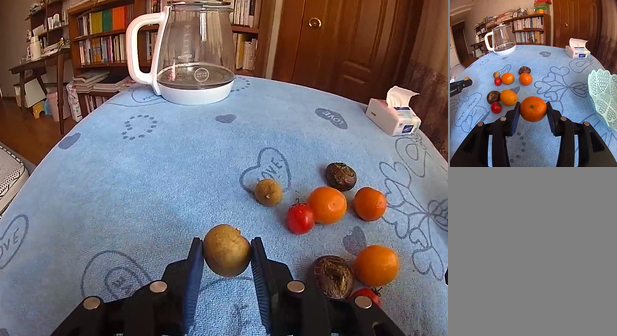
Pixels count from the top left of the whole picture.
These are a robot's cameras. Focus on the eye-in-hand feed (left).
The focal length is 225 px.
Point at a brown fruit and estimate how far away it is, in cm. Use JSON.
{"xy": [226, 250], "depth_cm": 10.7}
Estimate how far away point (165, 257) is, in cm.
17.0
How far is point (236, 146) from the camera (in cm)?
28.1
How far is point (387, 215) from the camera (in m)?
0.221
